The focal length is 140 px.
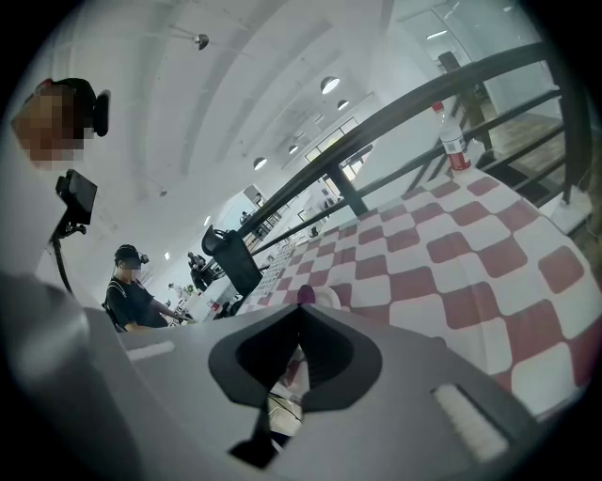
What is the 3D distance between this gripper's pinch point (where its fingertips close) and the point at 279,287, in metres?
0.53

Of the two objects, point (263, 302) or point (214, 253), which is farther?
point (214, 253)

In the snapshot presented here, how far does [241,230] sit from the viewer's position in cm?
100.1

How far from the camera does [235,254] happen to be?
39.27 inches

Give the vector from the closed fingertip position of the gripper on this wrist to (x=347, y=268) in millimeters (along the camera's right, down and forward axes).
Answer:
(145, 40, 306)

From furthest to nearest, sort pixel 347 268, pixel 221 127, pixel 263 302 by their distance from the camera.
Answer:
1. pixel 221 127
2. pixel 263 302
3. pixel 347 268

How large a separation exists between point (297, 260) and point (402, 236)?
1.515 ft

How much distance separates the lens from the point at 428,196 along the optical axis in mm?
359

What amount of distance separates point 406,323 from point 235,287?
4.447ft

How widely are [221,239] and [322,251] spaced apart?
757 millimetres

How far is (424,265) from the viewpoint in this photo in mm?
242

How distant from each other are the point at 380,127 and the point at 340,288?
58.8cm

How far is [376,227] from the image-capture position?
0.45 meters

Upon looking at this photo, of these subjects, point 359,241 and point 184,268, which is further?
point 184,268

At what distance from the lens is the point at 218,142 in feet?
11.34

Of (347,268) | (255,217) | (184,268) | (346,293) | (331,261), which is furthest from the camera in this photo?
(184,268)

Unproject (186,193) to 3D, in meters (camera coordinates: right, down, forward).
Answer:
(-3.745, -1.445, 3.808)

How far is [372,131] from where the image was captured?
435 millimetres

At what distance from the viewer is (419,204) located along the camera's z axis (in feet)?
1.22

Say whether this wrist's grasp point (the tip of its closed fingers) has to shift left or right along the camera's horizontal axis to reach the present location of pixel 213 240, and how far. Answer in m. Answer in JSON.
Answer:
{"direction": "left", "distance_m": 0.678}

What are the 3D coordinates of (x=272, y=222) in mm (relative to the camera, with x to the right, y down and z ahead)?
(-1219, -631, 5848)

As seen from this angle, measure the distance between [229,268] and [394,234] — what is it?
1188 mm

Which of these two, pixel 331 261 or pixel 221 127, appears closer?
pixel 331 261

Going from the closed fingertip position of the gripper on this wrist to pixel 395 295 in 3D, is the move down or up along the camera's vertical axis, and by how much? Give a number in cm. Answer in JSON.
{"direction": "down", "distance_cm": 6.6}

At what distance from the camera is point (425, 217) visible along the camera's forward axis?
32.0 centimetres

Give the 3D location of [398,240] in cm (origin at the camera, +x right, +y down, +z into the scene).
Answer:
(26.3, 0.8, 34.5)

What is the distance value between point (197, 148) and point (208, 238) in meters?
3.86
